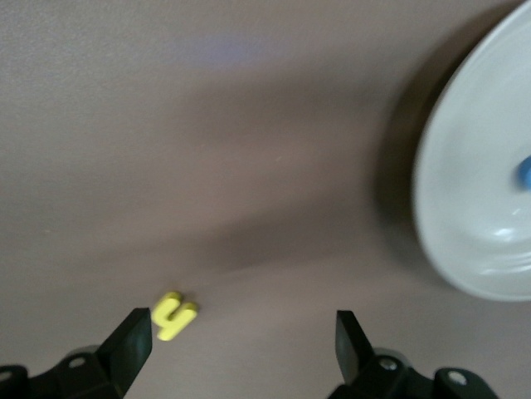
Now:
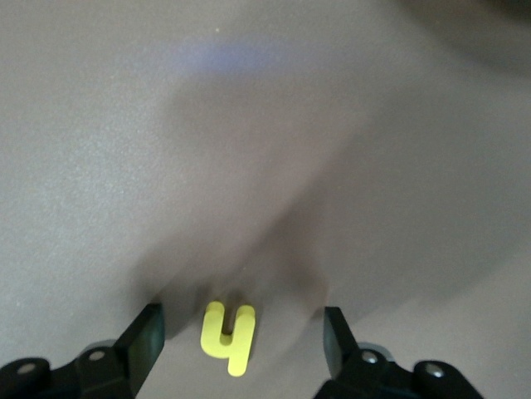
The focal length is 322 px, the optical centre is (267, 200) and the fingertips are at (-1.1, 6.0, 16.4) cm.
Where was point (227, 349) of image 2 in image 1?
[168, 323]
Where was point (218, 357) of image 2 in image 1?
[160, 325]
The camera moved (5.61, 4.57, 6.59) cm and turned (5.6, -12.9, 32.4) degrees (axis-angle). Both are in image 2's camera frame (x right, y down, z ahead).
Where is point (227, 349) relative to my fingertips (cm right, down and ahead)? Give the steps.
Match in image 1: (168, 323)
Lens distortion: small
Corrected for the turn = (168, 323) rotated by (-5.6, 12.9, -32.4) degrees = (328, 372)
Disparity in x = 328 − 227 = 101 px
Pixels from centre = 328 − 267 = 61 px
Depth = (focal length × move right − pixels from centre × move ahead) / disparity = (322 × 5.61 − 61 × 6.59) / 101 = (1806.42 − 401.99) / 101 = 1404.43 / 101 = 13.9 cm
Right of the camera = (x − centre x) × depth / focal length = (227 − 267) × 13.9 / 322 = -1.7 cm
Down from the camera = (y − centre y) × depth / focal length = (349 − 200) × 13.9 / 322 = 6.4 cm
Offset = (right, down, depth) − fingertips = (-1.7, 6.4, 13.9) − (-1.1, 6.0, 16.4) = (-0.6, 0.4, -2.5) cm
Between the fingers? yes
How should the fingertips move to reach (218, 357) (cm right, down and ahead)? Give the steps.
Match in image 1: (160, 325)
Lens distortion: small
Corrected for the turn = (160, 325) rotated by (-5.6, 12.9, -32.4) degrees = (322, 377)
Disparity in x = 322 − 218 = 104 px
Pixels from centre = 322 − 267 = 55 px
Depth = (focal length × move right − pixels from centre × move ahead) / disparity = (322 × 5.61 − 55 × 6.59) / 104 = (1806.42 − 362.45) / 104 = 1443.97 / 104 = 13.9 cm
Right of the camera = (x − centre x) × depth / focal length = (218 − 267) × 13.9 / 322 = -2.1 cm
Down from the camera = (y − centre y) × depth / focal length = (357 − 200) × 13.9 / 322 = 6.8 cm
Offset = (right, down, depth) − fingertips = (-2.1, 6.8, 13.9) − (-1.1, 6.0, 16.4) = (-1.0, 0.8, -2.5) cm
Between the fingers? maybe
